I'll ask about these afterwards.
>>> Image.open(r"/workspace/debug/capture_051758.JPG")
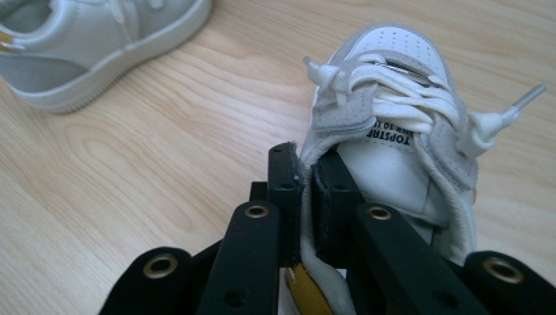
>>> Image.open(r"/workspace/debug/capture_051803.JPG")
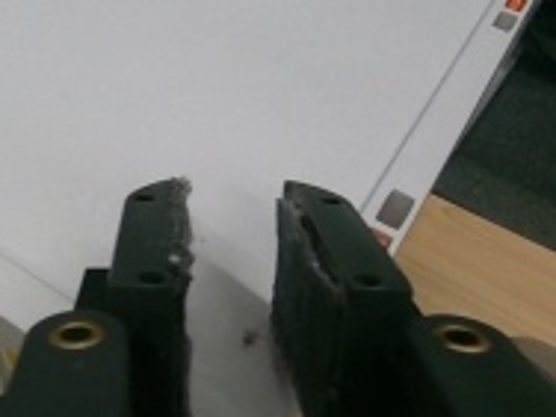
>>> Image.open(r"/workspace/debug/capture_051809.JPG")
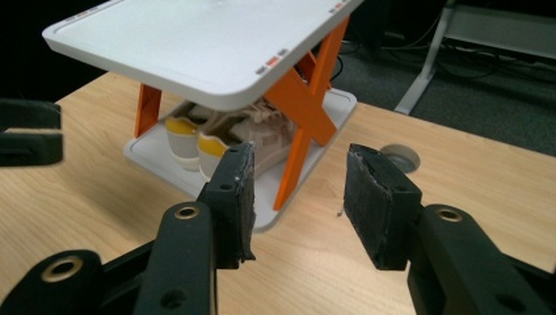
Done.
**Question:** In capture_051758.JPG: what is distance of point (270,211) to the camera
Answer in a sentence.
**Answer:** It's roughly 3 inches from the lens.

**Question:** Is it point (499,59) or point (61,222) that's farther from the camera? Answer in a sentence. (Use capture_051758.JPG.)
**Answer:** That would be point (499,59).

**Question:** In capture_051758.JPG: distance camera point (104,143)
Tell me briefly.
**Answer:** Depth: 8 inches.

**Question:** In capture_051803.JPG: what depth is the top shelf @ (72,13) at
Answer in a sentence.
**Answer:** I'd say 6 inches.

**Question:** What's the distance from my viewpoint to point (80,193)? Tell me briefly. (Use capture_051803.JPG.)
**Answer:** About 5 inches from the camera.

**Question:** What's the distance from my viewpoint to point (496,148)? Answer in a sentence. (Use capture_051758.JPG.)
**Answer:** I'd estimate 7 inches.

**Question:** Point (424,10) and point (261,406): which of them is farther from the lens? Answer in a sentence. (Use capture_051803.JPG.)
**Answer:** That would be point (424,10).

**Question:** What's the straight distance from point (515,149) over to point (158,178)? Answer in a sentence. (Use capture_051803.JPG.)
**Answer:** My estimate is 56 inches.

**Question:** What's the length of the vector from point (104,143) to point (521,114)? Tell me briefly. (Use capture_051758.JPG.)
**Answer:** Just about 11 inches.

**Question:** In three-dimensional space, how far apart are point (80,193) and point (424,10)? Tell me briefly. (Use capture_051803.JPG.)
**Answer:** 4 inches

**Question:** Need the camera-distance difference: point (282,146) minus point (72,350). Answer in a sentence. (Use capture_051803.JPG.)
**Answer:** That's about 3 inches.

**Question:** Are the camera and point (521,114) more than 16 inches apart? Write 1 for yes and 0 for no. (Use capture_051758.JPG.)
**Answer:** 0

